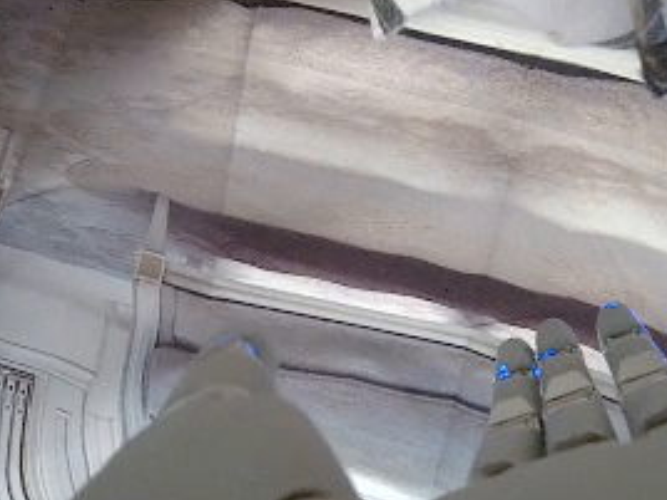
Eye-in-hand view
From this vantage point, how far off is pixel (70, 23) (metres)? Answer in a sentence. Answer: The distance from the camera to pixel (70, 23) is 0.619 metres.
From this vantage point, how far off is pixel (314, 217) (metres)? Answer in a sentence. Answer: The distance from the camera to pixel (314, 217) is 0.489 metres.
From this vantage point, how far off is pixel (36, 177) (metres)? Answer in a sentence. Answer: The distance from the camera to pixel (36, 177) is 0.587 metres.
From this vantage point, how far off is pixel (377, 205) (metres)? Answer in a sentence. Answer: The distance from the camera to pixel (377, 205) is 0.478 metres.
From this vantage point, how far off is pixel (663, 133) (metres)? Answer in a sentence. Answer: The distance from the camera to pixel (663, 133) is 0.403 metres.
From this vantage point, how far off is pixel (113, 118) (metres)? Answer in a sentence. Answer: The distance from the camera to pixel (113, 118) is 0.553 metres.
